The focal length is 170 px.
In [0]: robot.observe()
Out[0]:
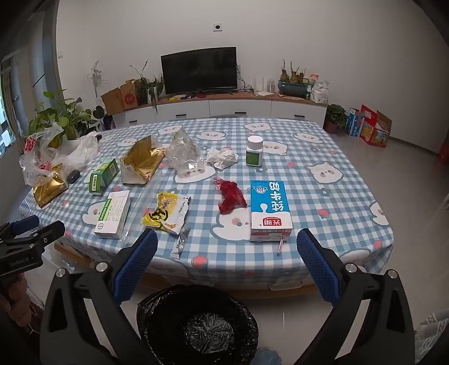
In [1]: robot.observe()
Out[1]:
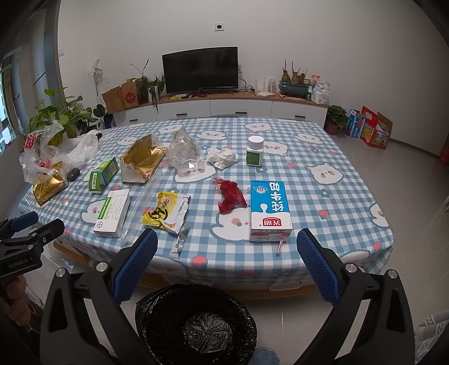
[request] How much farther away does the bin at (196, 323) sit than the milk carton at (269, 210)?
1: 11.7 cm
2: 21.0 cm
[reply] 2
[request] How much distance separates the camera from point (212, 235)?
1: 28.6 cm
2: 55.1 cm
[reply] 1
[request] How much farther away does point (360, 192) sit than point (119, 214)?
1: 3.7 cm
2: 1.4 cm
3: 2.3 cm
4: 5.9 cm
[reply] 4
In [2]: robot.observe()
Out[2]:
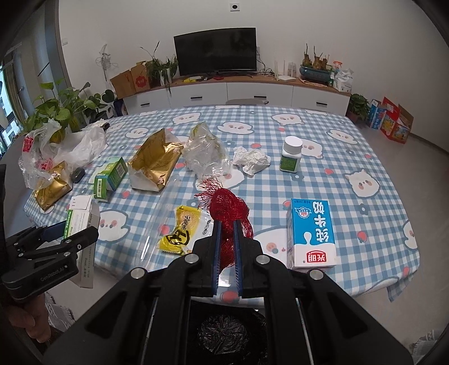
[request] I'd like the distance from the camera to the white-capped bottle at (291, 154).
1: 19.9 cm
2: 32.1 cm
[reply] 2
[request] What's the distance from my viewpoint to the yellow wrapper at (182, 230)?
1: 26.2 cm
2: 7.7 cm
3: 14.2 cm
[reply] 1
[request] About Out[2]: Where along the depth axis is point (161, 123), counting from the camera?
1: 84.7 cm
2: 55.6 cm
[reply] 2
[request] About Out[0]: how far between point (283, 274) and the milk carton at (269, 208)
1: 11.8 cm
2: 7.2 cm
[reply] 1
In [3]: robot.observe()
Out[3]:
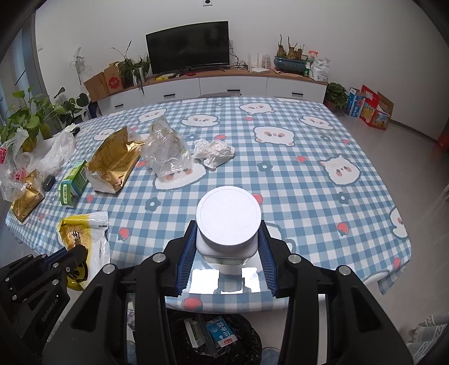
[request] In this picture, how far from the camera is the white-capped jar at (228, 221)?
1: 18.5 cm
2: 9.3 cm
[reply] 2
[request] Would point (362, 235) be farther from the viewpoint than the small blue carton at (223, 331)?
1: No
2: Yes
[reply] 1
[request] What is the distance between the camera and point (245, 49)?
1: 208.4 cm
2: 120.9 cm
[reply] 2
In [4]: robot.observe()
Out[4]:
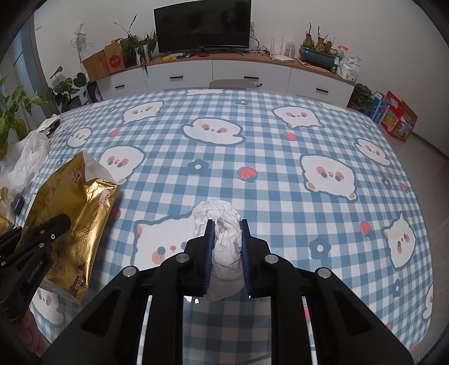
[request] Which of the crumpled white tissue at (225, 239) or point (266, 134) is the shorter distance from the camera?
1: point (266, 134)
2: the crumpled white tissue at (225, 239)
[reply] 2
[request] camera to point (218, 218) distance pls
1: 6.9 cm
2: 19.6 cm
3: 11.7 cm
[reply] 3
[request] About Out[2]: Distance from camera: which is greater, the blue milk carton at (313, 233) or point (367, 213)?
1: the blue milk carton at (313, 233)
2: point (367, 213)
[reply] 2
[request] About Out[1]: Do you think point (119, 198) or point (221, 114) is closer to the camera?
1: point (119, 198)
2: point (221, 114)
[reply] 1
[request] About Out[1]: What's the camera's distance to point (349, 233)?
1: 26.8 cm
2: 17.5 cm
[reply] 1
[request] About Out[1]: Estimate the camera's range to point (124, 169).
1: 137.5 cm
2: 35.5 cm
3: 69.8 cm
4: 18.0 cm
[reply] 2
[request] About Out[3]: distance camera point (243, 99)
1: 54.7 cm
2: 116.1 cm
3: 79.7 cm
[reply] 1
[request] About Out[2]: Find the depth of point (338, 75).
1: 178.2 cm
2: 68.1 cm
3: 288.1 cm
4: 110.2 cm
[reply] 4
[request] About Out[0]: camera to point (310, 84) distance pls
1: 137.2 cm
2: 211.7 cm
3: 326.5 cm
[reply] 1
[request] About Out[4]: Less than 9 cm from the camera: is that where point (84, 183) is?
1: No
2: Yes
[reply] 1
